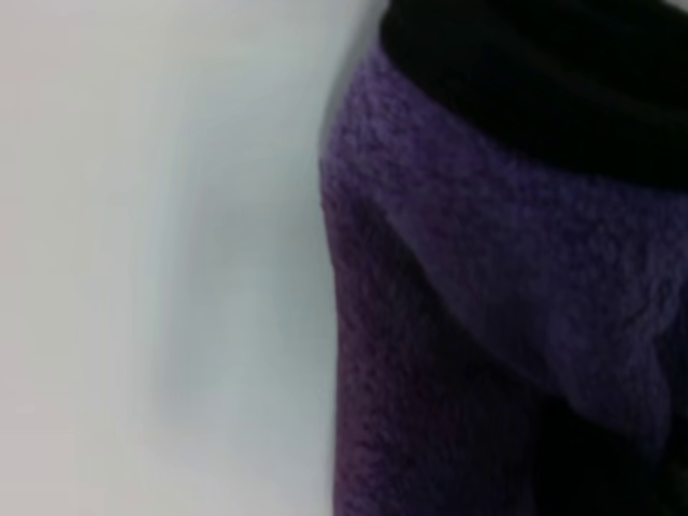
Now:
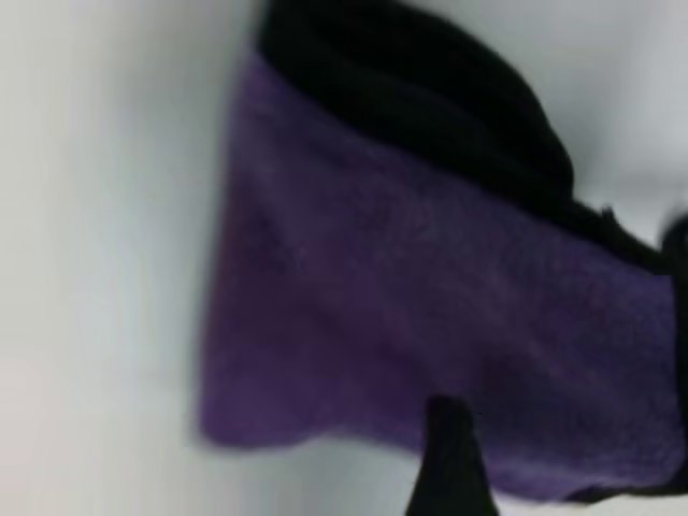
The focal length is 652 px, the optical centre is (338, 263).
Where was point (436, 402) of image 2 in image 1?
on the gripper
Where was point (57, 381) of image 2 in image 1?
out of view
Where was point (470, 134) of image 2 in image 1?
out of view
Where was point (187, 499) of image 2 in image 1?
out of view
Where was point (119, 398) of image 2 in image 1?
out of view
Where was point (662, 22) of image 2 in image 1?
out of view
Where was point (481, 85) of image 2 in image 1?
out of view
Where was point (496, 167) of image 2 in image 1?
out of view
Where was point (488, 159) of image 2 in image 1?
out of view
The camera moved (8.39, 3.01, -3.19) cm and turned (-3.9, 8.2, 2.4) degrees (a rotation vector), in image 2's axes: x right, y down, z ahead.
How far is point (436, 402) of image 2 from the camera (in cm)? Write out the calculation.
In image 1: it moves with the camera, so can't triangulate
Depth ≈ 12.0 cm
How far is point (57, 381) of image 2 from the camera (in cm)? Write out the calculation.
In image 1: out of view, so can't triangulate
Depth ≈ 20.5 cm
